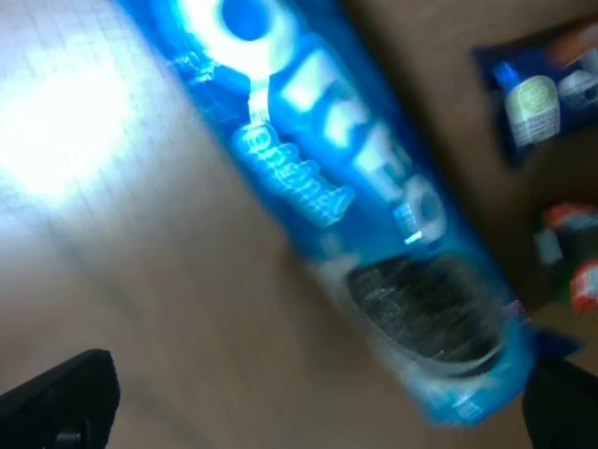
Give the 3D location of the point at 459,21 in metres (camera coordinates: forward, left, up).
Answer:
(0.132, -0.049, 0.062)

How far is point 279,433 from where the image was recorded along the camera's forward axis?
0.614ft

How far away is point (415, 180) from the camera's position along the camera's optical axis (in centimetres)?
11.3

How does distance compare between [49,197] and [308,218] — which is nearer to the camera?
[308,218]

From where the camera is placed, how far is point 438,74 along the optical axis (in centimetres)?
13.7

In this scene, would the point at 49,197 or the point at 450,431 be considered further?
the point at 450,431

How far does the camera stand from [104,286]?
16.7cm

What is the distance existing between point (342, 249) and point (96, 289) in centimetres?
10.3

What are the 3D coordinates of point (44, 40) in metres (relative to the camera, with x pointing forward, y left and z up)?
(0.139, 0.079, 0.057)

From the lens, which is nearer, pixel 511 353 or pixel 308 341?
pixel 511 353

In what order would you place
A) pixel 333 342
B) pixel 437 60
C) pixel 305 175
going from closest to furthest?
pixel 305 175 → pixel 437 60 → pixel 333 342

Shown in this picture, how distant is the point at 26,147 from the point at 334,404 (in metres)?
0.148

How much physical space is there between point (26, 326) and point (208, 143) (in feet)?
0.339

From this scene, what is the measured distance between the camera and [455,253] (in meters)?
0.118

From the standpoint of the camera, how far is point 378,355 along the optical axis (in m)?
0.173

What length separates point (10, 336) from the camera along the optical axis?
17.6cm

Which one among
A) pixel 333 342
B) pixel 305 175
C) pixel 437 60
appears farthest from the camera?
pixel 333 342

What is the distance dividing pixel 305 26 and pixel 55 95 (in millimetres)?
89

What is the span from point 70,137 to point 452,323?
133 millimetres

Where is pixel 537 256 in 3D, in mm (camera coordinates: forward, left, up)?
(157, -86, -12)

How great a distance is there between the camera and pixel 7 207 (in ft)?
0.518

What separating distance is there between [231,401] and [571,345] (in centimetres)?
12.7

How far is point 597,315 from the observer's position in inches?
6.45
